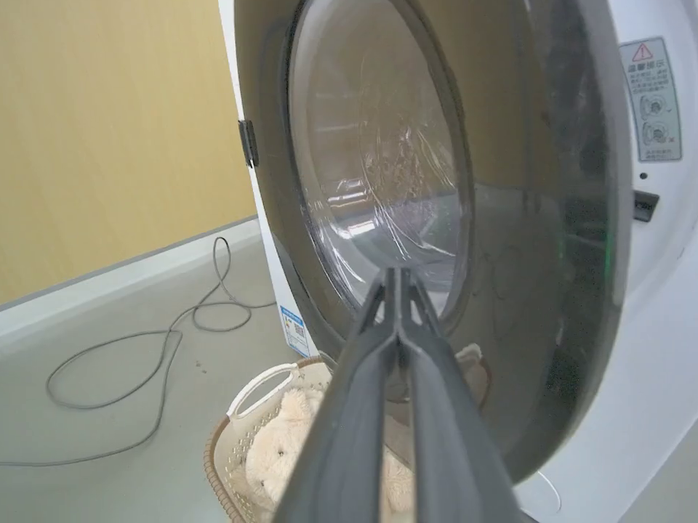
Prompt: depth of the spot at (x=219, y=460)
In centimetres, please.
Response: 47.5 centimetres.

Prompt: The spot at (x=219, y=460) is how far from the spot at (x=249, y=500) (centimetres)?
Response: 6.3 centimetres.

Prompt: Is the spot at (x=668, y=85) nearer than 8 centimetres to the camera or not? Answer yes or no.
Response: No.

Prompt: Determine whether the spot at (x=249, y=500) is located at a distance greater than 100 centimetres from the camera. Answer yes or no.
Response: No.

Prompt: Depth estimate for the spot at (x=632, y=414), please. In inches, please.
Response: 11.7 inches.

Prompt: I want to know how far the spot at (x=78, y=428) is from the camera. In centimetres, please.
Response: 69.3 centimetres.

